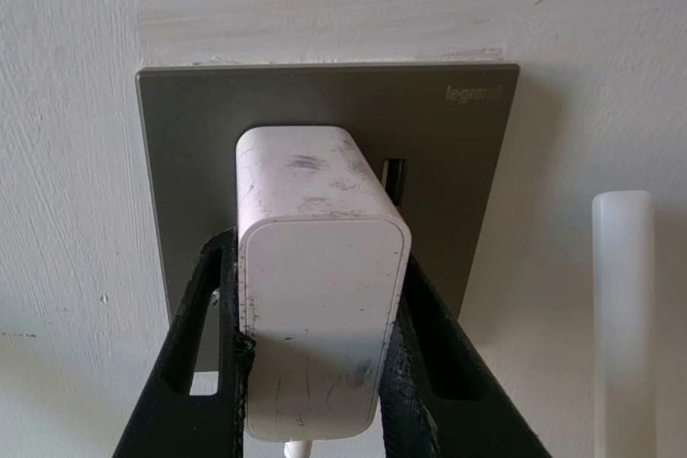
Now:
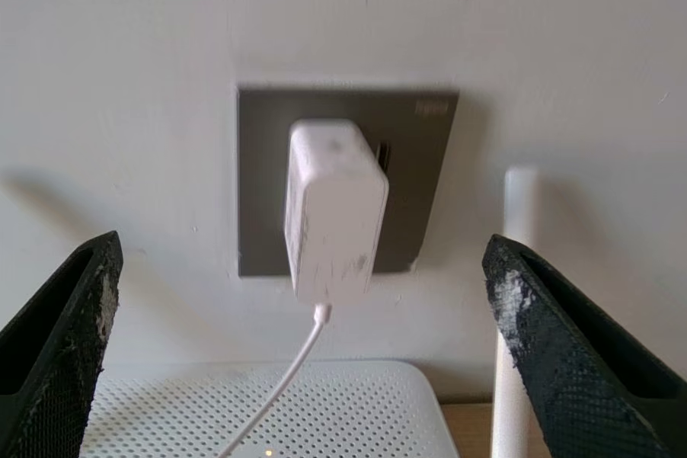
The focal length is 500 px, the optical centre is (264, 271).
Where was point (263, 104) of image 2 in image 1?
[186, 99]
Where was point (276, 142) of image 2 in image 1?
[215, 165]
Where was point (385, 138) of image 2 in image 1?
[395, 153]
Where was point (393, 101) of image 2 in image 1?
[408, 87]
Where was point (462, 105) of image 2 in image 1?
[523, 89]
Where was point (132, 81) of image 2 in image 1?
out of view
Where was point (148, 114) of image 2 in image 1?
[4, 123]
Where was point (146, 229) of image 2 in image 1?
[29, 302]
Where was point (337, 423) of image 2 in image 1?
out of view
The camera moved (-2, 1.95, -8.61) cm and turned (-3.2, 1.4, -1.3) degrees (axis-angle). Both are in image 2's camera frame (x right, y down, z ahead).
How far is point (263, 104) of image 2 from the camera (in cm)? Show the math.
In image 1: (186, 99)
Lens distortion: small
Without the rotation = (186, 99) rotated by (3.2, -1.4, 1.3) degrees = (176, 64)
Parallax in x = 176 - 263 = -87 px
Pixels from centre = 176 - 264 = -88 px
Depth = (focal length × move right - pixels from centre × move ahead) / parallax = (500 × (-2) - (-88) × (-8.61)) / (-87) = (-1000 - 757.68) / (-87) = -1757.68 / (-87) = 20.2 cm
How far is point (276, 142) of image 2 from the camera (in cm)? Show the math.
In image 1: (215, 165)
Lens distortion: small
Without the rotation = (215, 165) rotated by (3.2, -1.4, 1.3) degrees = (205, 134)
Parallax in x = 205 - 276 = -71 px
Pixels from centre = 205 - 264 = -59 px
Depth = (focal length × move right - pixels from centre × move ahead) / parallax = (500 × (-2) - (-59) × (-8.61)) / (-71) = (-1000 - 507.99) / (-71) = -1507.99 / (-71) = 21.2 cm
